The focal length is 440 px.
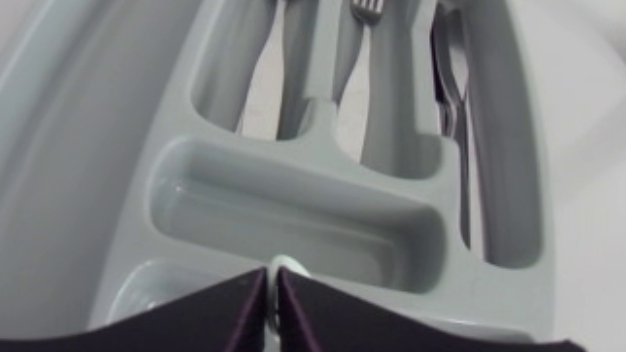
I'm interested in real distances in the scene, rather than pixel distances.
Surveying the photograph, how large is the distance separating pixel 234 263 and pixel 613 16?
2.565 feet

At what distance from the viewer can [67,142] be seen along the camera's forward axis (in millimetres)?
198

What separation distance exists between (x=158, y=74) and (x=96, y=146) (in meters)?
0.057

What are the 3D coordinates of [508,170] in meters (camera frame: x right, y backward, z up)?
(0.116, -0.245, 0.003)

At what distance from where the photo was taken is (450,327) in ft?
0.577

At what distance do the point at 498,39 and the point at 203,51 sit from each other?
0.214 meters

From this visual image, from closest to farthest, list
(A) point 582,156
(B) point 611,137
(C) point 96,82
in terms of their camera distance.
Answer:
(C) point 96,82
(A) point 582,156
(B) point 611,137

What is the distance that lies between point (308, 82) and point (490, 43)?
158 mm

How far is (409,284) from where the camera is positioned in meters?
0.193

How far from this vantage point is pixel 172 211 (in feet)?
0.604

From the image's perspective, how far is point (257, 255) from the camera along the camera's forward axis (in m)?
0.194

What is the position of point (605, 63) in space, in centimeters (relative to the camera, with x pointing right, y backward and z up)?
(34.9, -42.8, 12.9)

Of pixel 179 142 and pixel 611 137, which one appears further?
pixel 611 137

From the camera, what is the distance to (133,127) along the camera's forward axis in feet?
0.701

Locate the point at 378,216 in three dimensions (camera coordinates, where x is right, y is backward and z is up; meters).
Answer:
(0.030, -0.201, -0.019)

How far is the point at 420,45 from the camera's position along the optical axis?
0.906ft

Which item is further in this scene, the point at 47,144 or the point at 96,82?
the point at 96,82

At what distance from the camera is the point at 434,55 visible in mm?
304

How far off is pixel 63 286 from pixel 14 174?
0.201 feet

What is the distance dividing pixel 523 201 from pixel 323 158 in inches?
4.71

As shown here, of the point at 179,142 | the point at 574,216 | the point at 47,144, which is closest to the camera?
the point at 179,142

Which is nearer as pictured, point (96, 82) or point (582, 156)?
point (96, 82)

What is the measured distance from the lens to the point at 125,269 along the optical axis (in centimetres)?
14.5
